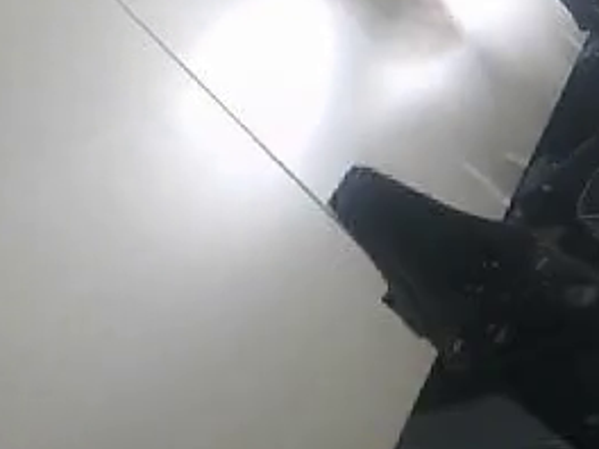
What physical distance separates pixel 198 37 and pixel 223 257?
0.863ft

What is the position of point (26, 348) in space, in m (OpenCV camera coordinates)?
(-0.148, 0.067, 0.597)

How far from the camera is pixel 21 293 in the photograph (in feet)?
2.042

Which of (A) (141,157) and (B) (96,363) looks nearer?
(B) (96,363)

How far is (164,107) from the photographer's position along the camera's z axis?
0.847 m

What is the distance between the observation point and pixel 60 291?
645 mm

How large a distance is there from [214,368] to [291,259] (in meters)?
0.157

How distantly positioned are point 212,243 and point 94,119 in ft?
0.397

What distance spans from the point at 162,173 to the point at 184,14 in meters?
0.230

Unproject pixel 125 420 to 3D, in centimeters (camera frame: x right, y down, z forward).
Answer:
(-9.6, 10.9, 61.4)

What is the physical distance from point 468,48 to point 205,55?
542 millimetres

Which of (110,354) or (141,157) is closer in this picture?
(110,354)

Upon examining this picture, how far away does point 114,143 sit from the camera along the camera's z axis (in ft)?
2.541

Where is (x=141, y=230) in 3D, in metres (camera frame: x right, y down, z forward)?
(-0.104, 0.004, 0.732)

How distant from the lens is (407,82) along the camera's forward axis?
1.197 meters

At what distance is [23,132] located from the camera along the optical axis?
0.717 meters

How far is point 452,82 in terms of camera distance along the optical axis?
1288 mm

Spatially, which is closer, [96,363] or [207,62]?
[96,363]

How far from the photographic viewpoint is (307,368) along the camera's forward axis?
29.88 inches

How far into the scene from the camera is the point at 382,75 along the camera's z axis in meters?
1.169

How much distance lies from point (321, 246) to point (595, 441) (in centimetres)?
35.8
